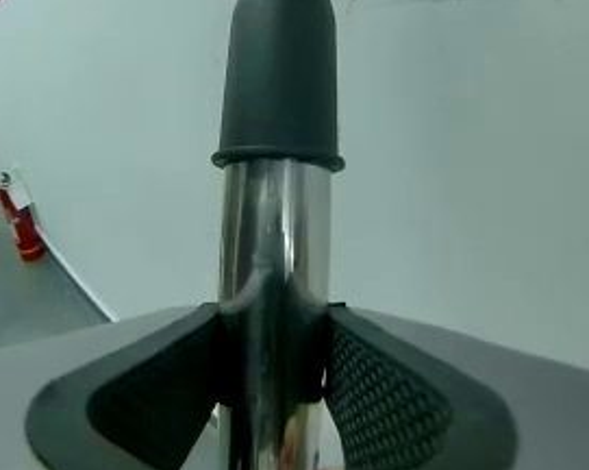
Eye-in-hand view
Is point (x=88, y=231) or point (x=379, y=375) the nearer one?

point (x=379, y=375)

Is point (x=392, y=120) nearer than 5.8 inches to the camera or not?

no

Estimate the camera's range to point (x=540, y=307).

about 9.8 inches

I'm trying to tell which is farther from the camera, point (x=494, y=318) or point (x=255, y=109).

point (x=494, y=318)

Find the distance between point (x=431, y=170) and the camera.

about 9.8 inches

Calculate the distance from point (x=431, y=170) to point (x=88, y=231).

about 33.3 inches

